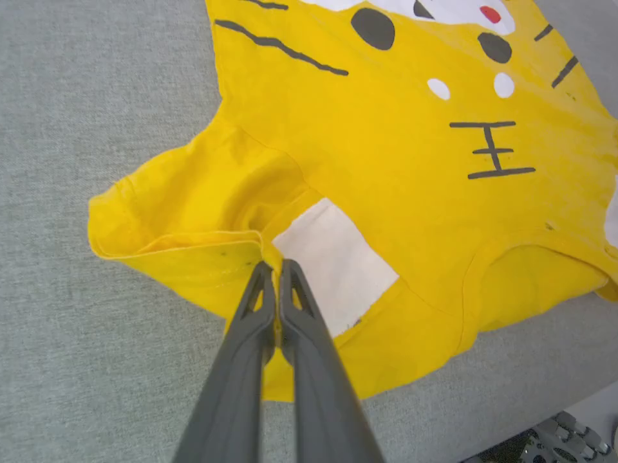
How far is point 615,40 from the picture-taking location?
0.349 m

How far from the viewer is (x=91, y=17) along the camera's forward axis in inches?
6.42

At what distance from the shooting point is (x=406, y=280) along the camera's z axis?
17.8 centimetres

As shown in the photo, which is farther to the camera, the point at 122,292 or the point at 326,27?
the point at 326,27

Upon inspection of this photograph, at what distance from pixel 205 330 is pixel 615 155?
0.350 meters

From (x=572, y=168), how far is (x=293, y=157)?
0.737ft

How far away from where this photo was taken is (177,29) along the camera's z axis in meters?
0.175

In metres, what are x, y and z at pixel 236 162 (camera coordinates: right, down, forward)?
(-0.036, -0.034, 0.153)

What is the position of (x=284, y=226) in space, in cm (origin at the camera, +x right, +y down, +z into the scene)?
(-1.3, -0.2, 15.6)

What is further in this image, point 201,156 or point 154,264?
point 201,156

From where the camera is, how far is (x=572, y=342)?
22.0cm

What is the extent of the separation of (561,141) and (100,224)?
31.7cm

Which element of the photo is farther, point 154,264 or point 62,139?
point 62,139

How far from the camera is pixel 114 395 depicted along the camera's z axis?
12.8 cm

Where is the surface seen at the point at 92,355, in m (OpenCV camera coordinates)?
(-0.092, 0.053, 0.128)

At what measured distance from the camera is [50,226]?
0.429 feet

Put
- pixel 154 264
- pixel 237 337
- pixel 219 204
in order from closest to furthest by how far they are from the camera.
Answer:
pixel 237 337, pixel 154 264, pixel 219 204

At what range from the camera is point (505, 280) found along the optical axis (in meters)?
0.202

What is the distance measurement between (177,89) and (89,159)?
0.059 m

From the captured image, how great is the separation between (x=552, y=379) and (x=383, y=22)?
269 millimetres

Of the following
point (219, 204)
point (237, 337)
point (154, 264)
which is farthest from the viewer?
point (219, 204)

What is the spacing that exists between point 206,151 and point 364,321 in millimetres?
116

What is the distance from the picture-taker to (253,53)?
17.9cm
